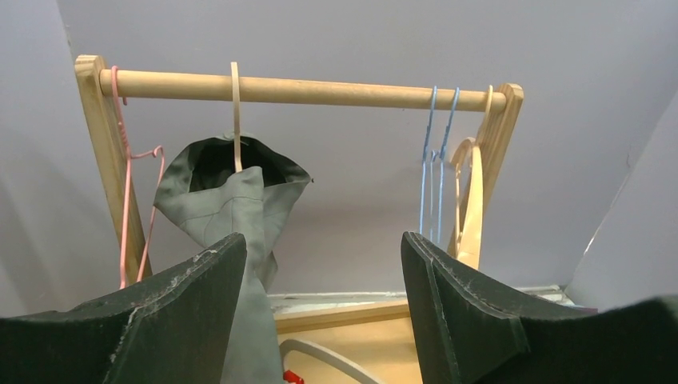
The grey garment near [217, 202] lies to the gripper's left.
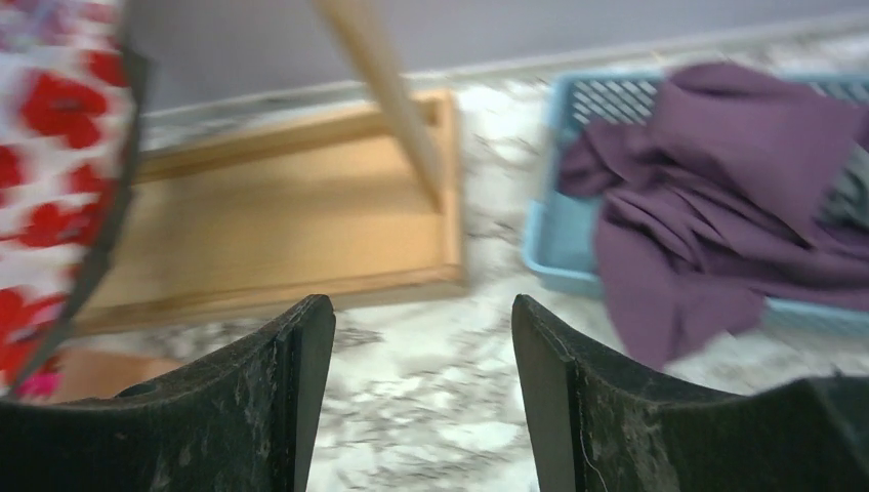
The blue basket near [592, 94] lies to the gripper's right.
